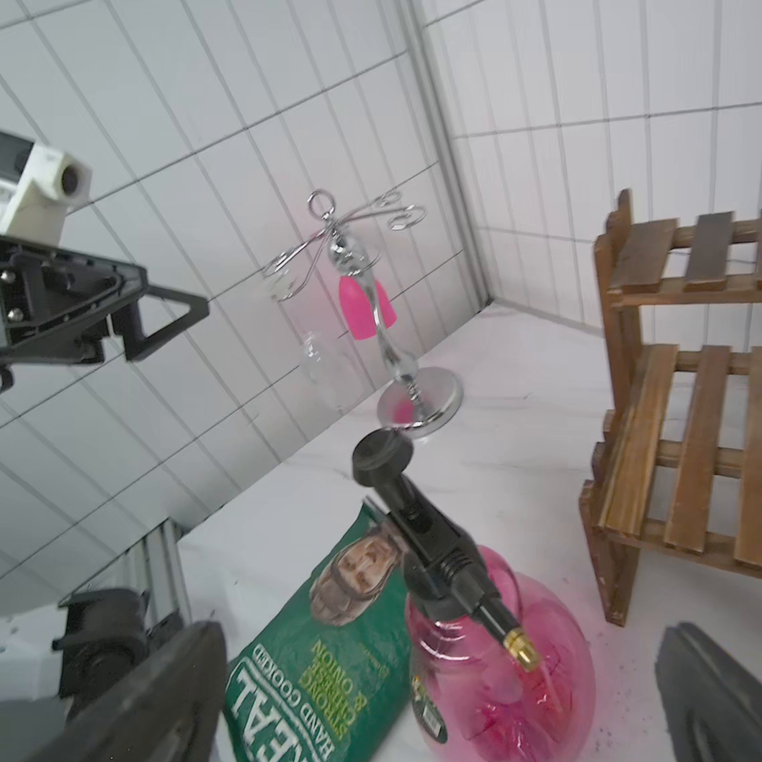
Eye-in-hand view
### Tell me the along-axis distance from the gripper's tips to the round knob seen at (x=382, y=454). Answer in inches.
5.0 inches

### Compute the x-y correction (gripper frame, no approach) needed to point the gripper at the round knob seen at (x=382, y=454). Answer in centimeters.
3.2 centimeters left, 4.1 centimeters down

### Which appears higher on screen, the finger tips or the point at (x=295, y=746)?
the finger tips

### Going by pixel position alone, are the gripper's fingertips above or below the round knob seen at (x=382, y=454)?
below

